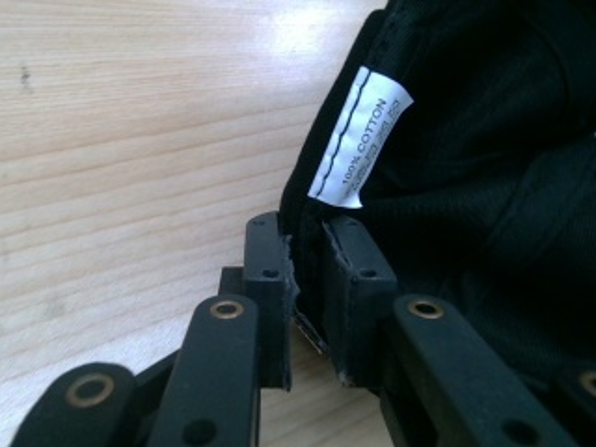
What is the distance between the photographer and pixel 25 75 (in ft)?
0.505

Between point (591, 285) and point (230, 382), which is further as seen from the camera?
point (591, 285)

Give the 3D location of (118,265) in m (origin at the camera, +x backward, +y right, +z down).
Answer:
(-0.127, -0.059, 0.014)

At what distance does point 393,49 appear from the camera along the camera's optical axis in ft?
0.280

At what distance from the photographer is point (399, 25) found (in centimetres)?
8.6

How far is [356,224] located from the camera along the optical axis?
0.099 metres

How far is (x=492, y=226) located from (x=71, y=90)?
0.159 meters

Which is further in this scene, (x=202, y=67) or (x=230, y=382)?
(x=202, y=67)

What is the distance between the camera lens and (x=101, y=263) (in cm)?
12.6

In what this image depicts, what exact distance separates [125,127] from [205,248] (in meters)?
0.062

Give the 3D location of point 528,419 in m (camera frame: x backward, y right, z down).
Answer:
(-0.049, 0.026, 0.023)

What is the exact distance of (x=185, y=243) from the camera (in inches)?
5.40

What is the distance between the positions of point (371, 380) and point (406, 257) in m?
0.041

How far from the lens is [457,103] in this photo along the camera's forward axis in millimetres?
104

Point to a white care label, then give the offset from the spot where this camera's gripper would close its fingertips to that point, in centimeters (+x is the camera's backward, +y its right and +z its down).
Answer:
[360,138], offset (2.6, 1.5, -2.6)

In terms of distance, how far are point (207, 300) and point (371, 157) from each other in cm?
4.7

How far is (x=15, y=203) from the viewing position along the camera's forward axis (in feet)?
0.418
